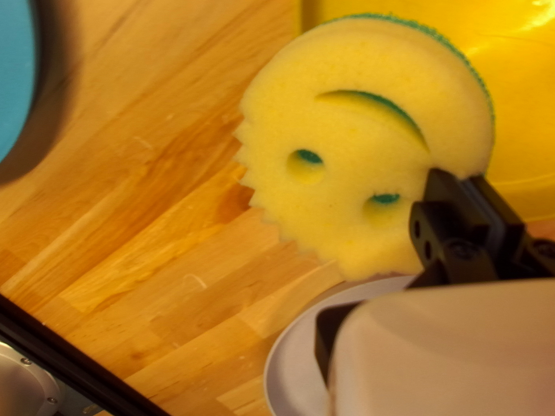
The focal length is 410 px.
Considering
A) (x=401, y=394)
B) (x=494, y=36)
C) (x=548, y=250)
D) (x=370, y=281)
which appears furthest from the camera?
(x=370, y=281)

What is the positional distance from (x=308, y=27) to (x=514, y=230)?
0.514ft

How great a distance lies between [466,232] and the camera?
4.61 inches

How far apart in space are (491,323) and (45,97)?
0.284 m

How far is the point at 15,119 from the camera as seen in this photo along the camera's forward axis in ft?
0.853

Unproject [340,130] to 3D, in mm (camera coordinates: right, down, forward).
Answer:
(22, -27, 143)

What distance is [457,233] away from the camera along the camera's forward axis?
0.401 feet

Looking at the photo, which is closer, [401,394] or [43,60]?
[401,394]

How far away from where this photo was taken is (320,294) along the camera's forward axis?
32.2cm

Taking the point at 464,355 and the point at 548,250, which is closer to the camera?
the point at 464,355

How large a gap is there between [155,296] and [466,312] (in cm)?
30.9

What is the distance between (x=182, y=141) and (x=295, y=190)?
135 mm

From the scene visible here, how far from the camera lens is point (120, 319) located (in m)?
0.362

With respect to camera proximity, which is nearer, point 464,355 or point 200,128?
point 464,355

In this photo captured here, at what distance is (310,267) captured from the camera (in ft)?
1.036

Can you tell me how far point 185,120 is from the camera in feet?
0.868

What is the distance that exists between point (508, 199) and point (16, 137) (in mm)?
314

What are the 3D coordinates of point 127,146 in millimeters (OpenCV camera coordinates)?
(-101, -42, 277)

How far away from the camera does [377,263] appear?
0.172m

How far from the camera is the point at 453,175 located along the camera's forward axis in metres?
0.140

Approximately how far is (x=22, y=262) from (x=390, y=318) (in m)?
0.350

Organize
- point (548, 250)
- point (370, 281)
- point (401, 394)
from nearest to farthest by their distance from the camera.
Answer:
point (401, 394)
point (548, 250)
point (370, 281)

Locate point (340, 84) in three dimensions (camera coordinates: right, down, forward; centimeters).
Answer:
(2.1, -4.1, 13.4)
